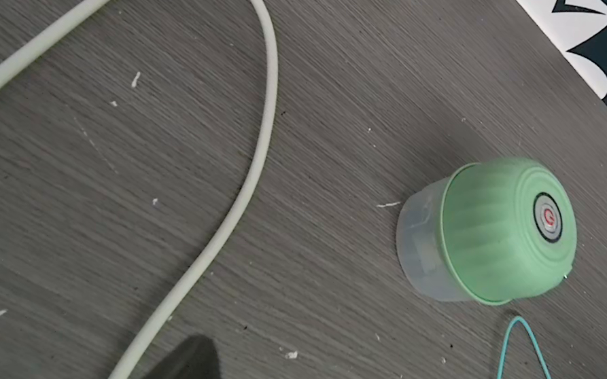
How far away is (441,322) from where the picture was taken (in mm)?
354

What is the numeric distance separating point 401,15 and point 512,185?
20.9 centimetres

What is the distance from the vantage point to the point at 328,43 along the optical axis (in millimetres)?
356

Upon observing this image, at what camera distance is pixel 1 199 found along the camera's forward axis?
0.25 meters

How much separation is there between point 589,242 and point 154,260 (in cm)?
43.8

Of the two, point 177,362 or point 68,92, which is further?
point 68,92

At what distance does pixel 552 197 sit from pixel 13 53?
12.28 inches

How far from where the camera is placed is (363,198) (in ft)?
1.12

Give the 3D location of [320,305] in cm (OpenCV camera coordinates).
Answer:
(1.5, 6.7, 31.2)

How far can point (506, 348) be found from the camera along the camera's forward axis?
1.240ft

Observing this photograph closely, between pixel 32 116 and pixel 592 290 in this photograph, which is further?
pixel 592 290

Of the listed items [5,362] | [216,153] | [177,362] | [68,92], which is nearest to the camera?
[177,362]

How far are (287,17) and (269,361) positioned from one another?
8.55 inches

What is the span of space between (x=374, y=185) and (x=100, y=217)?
0.17 m

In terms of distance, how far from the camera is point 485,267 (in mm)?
270

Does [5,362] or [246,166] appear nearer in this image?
[5,362]

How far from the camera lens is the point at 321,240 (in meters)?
0.32

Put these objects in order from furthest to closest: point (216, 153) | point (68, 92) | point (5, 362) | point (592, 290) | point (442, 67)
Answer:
1. point (592, 290)
2. point (442, 67)
3. point (216, 153)
4. point (68, 92)
5. point (5, 362)

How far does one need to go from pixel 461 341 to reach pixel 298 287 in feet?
0.47

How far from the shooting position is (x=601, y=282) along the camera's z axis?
46.3cm

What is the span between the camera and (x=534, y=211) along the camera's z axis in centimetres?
26.2

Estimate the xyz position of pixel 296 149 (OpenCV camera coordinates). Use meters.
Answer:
(-0.002, -0.027, 0.325)

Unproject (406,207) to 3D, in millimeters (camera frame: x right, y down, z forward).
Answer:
(79, 13, 343)
